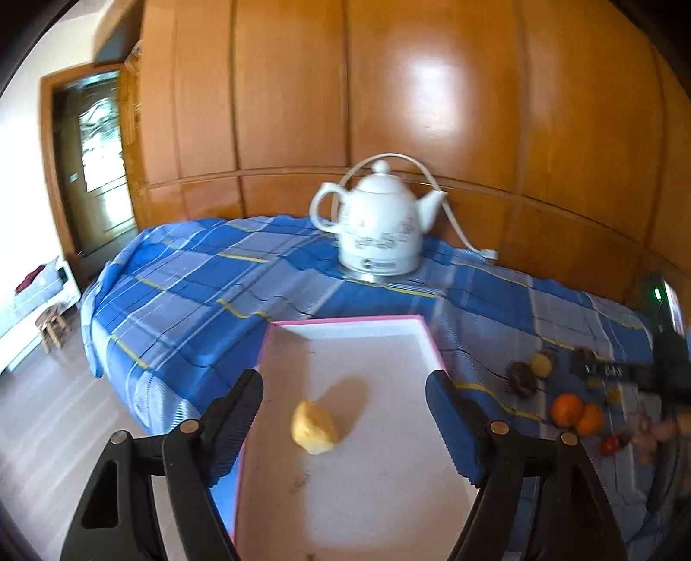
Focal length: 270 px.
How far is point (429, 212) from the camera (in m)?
0.427
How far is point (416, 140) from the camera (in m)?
0.478
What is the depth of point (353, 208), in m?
0.422
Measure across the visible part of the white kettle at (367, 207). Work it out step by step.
Physical size ≈ 18.5 cm
Opposite edges: (338, 184), (420, 250)
Size in pixels = √((420 − 338)² + (250 − 184)²) = 105 px
